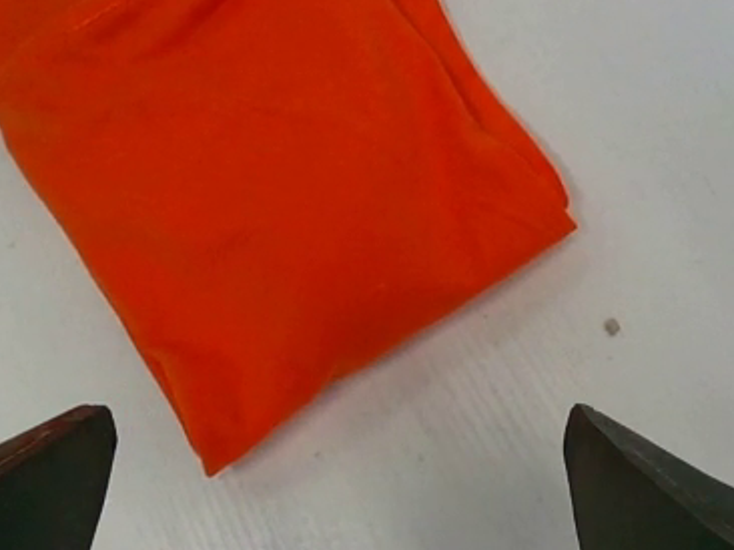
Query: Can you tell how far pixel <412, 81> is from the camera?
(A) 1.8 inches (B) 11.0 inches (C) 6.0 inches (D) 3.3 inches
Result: (B)
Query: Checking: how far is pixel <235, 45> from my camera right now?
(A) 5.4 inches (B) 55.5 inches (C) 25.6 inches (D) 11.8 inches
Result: (D)
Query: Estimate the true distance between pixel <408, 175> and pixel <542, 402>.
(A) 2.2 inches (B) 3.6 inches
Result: (B)
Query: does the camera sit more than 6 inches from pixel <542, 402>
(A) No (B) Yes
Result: (B)
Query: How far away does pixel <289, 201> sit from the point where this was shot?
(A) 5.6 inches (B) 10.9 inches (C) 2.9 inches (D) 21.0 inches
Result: (B)
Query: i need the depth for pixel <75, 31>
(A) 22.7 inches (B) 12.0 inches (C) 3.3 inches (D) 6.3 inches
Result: (B)
